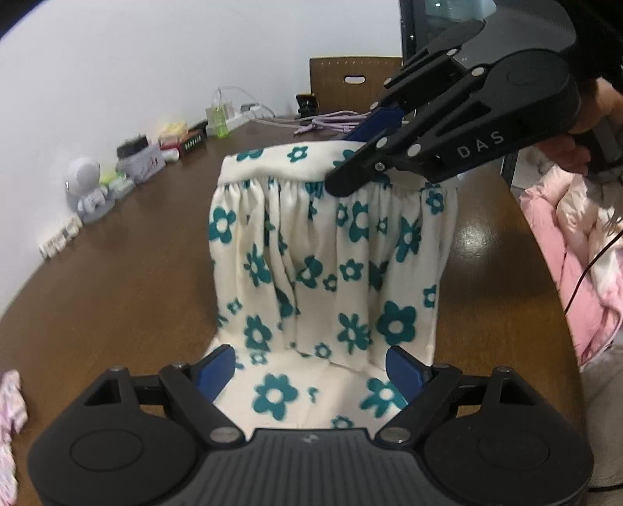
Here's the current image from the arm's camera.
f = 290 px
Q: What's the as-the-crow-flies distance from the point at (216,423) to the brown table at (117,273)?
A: About 0.345 m.
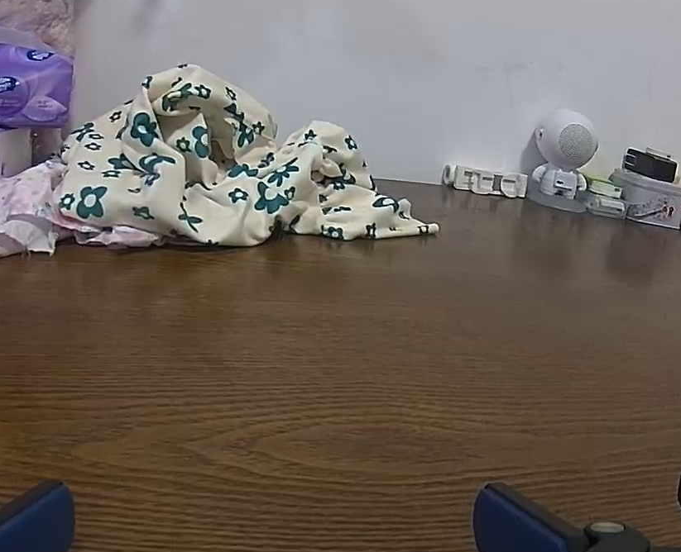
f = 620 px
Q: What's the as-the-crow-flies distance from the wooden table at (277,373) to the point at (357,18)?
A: About 0.595 m.
